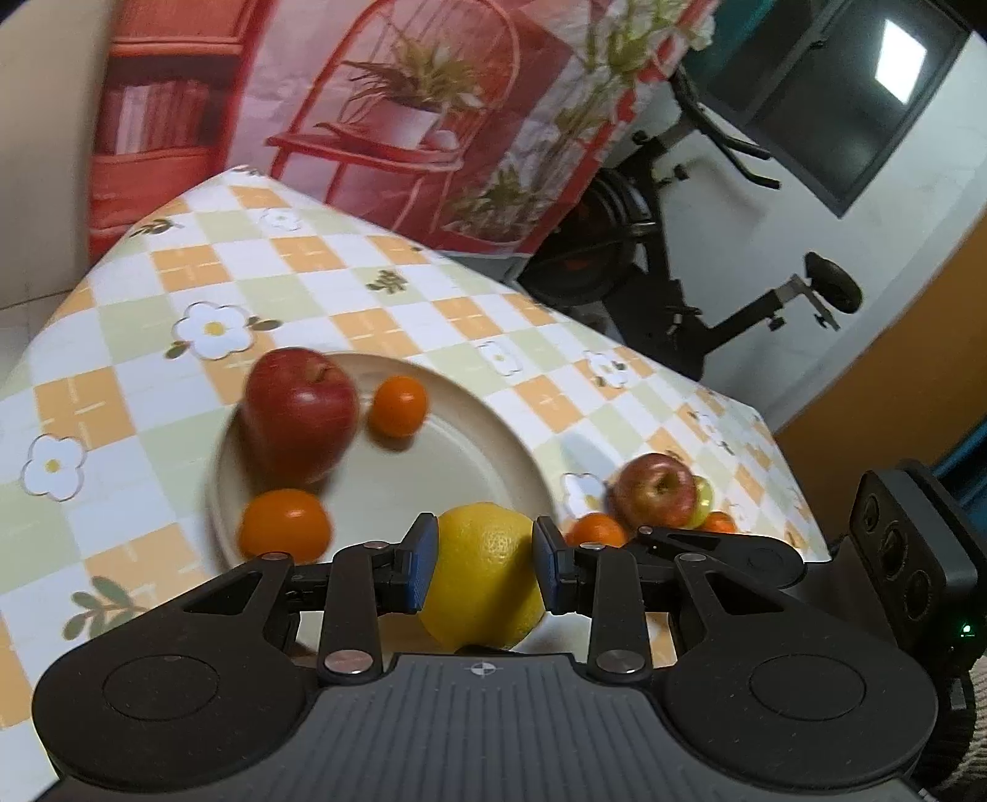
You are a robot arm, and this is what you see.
> Of the tangerine at pixel (398,406) and the orange at pixel (284,525), is the tangerine at pixel (398,406) the one that isn't nearer the camera?
yes
> Rotate the picture so its right edge becomes the top. Is the orange at pixel (284,525) now below or above the lemon?
below
> Which of the lemon or the orange at pixel (284,525) would come nearer the other if slid leftward in the camera's view?
the lemon
> If the camera swivels sideways, in which direction, right or left, does the apple get centred before it is lost?
left
> In normalised coordinates running from -1 at the left edge to +1 at the right edge, is the apple's horizontal coordinate positive or negative?
negative
